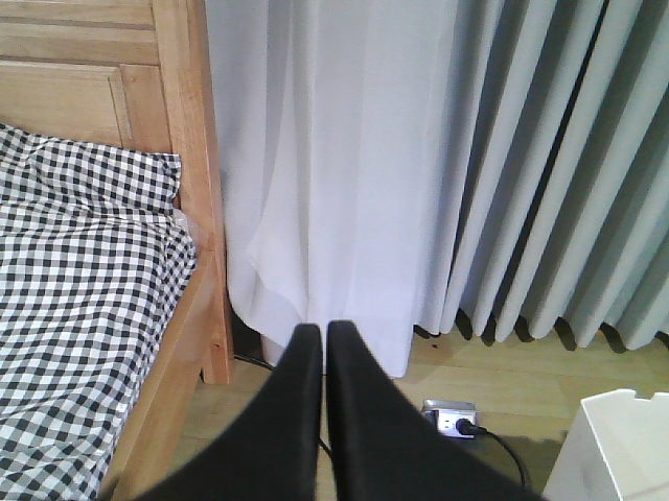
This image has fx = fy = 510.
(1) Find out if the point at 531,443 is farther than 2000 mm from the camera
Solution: no
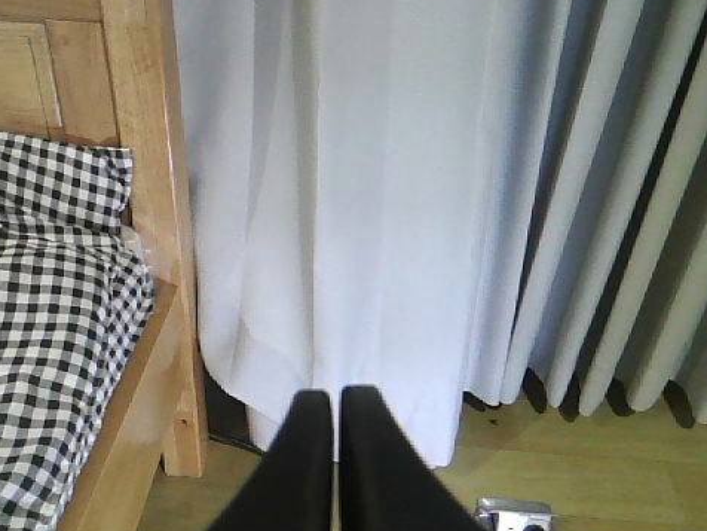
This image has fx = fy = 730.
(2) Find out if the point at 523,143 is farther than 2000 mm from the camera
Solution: no
